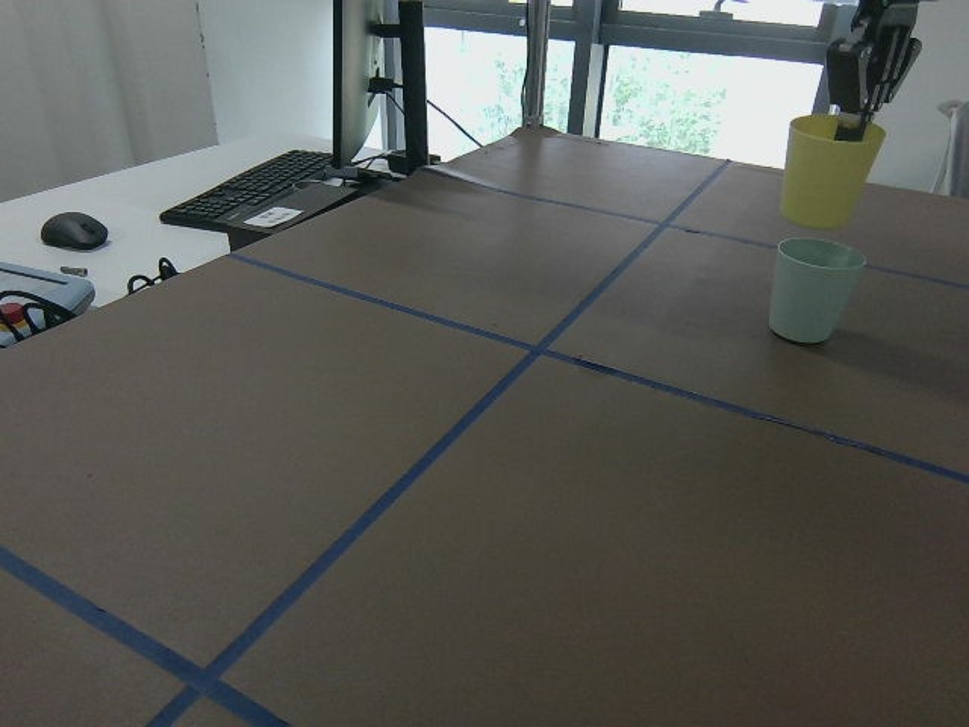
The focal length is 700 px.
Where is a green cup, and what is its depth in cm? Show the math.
Pixel: (813, 288)
Endpoints: (799, 342), (825, 239)
Span in the image = √((825 − 799)² + (342 − 239)²) = 106 px
Actual span ≈ 10.6 cm
Distance = focal length × actual span ÷ span in the image = 700 × 10.6 ÷ 106 = 70.0 cm
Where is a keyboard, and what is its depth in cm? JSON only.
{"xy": [256, 190], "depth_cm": 120.9}
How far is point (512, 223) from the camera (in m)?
0.930
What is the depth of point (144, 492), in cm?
46.8
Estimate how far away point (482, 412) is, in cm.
56.3
